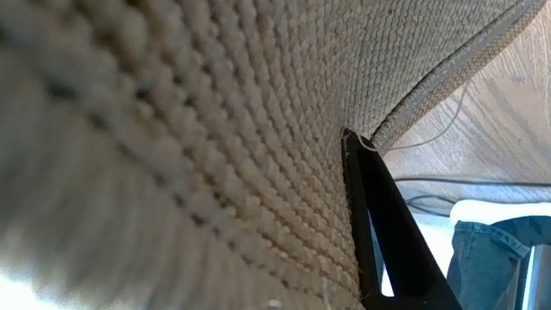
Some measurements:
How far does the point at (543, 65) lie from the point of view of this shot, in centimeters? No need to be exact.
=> about 49 centimeters
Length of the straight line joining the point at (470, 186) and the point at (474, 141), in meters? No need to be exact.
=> about 0.24 meters
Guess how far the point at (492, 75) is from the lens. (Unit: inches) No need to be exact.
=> about 21 inches
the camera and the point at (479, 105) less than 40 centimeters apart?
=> nope
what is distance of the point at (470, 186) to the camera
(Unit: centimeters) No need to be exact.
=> about 93 centimeters
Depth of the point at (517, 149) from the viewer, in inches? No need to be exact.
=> about 28 inches
